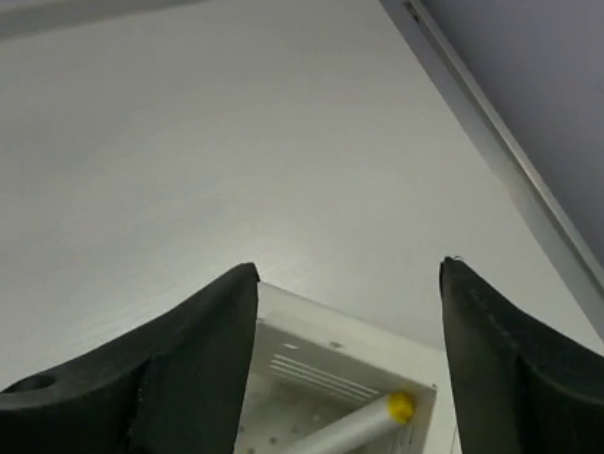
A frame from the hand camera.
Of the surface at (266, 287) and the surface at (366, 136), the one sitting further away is the surface at (366, 136).
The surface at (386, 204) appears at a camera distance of 0.403 m.
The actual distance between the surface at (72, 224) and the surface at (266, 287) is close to 0.185 m.
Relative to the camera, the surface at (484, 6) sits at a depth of 0.465 m.
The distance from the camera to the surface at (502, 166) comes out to 0.449 m.
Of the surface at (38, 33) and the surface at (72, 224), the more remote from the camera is the surface at (38, 33).
